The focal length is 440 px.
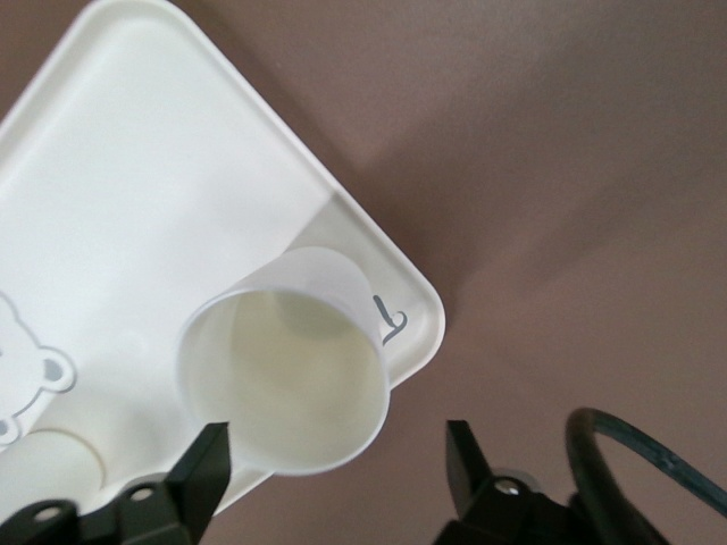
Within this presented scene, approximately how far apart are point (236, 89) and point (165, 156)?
48 mm

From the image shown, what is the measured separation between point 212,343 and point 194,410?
0.026m

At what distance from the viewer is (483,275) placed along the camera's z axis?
0.224 meters

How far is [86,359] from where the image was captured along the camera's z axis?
254 millimetres

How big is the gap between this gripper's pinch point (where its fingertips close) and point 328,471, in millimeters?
127

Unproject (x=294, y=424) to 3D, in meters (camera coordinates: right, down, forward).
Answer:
(-0.028, 0.060, 0.175)

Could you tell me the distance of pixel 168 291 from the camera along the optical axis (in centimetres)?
23.4

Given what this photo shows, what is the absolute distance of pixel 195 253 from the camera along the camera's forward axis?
22.6 cm

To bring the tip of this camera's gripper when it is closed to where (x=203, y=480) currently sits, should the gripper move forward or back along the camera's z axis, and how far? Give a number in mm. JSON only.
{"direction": "back", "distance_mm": 36}

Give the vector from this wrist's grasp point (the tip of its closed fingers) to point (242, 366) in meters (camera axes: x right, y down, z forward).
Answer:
(-0.041, -0.021, 0.019)

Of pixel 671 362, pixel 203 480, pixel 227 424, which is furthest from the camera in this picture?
pixel 671 362

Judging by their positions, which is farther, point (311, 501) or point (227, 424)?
point (311, 501)

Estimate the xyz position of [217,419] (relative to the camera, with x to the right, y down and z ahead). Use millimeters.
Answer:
(-52, 51, 154)

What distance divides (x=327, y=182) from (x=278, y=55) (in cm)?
5.9

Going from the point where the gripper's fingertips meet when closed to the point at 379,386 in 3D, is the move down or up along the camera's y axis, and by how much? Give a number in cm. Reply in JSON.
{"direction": "up", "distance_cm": 1.9}

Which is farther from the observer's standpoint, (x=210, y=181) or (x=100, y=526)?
(x=210, y=181)

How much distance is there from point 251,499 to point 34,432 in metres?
0.143

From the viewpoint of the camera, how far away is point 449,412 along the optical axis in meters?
0.253

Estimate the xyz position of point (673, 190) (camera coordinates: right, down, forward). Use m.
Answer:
(0.144, -0.040, 0.205)

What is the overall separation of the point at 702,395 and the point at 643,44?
7.35 inches

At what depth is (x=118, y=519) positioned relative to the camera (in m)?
0.100

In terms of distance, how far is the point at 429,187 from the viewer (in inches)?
8.28

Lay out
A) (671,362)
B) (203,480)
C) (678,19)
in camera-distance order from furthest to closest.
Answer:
(671,362), (678,19), (203,480)

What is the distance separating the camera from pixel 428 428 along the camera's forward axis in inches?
10.14

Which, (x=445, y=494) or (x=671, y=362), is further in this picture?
(x=445, y=494)

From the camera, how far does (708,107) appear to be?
192mm

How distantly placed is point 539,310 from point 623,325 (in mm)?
45
